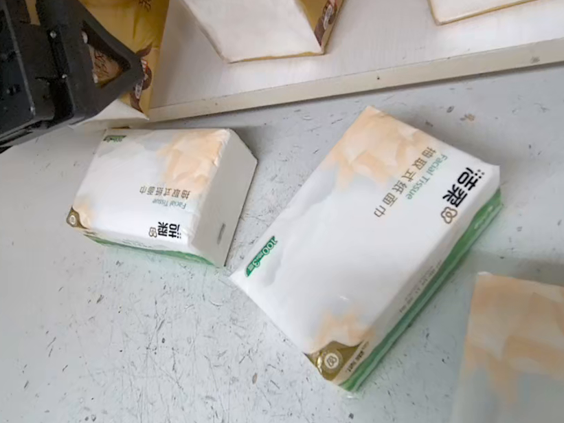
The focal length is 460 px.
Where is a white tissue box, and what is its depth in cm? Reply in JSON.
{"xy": [163, 186], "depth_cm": 34.1}
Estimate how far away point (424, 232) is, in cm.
24.2
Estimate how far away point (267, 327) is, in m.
0.322
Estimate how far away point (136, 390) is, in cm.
34.9
